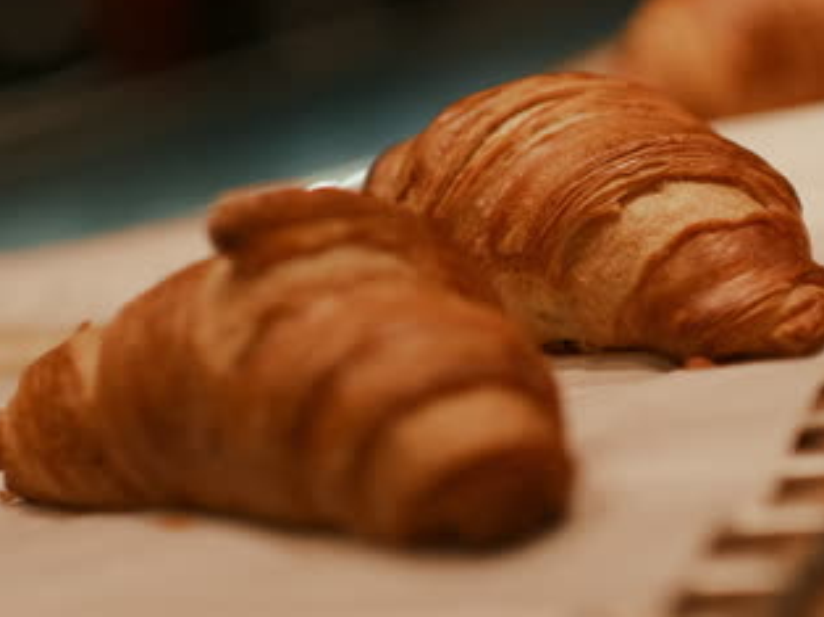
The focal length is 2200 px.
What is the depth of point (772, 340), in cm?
54.4
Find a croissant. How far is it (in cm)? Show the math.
Location: (303, 384)
Endpoints: (14, 395), (555, 384)
Span in pixels = √((555 - 14)² + (395 - 384)²) = 541 px
Actual span ≈ 12.0 cm
Depth = focal length × actual span / span in pixels = 2200 × 12.0 / 541 = 48.8 cm
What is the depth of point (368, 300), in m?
0.484
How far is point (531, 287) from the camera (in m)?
0.586
